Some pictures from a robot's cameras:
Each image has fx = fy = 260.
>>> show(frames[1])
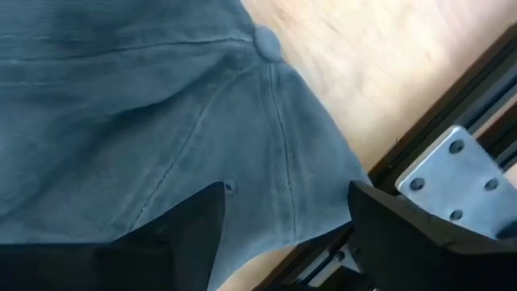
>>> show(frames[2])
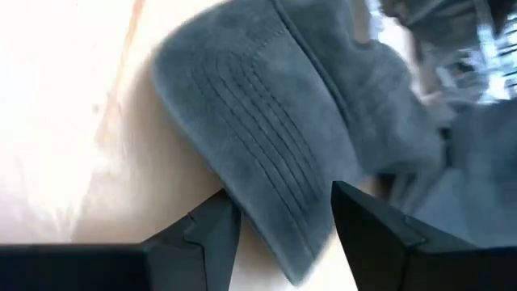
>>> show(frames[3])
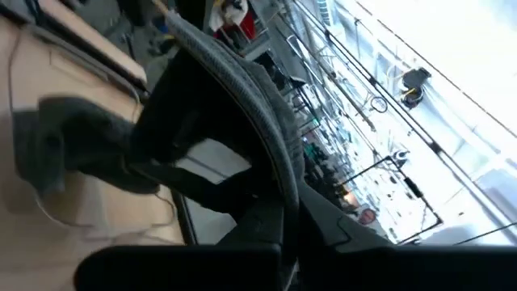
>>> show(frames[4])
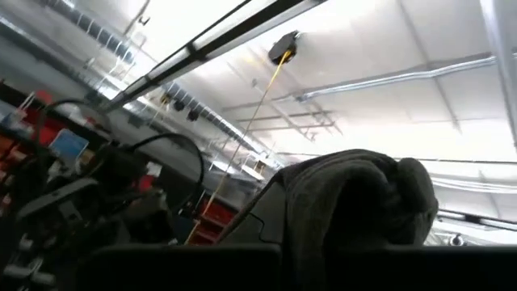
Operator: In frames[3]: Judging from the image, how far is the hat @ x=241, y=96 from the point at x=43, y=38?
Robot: 56.7 centimeters.
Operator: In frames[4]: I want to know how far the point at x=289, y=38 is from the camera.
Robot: 250.6 centimeters.
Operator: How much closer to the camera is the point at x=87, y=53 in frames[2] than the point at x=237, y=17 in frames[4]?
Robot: 145.2 centimeters.
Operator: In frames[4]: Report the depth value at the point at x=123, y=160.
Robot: 31.8 centimeters.
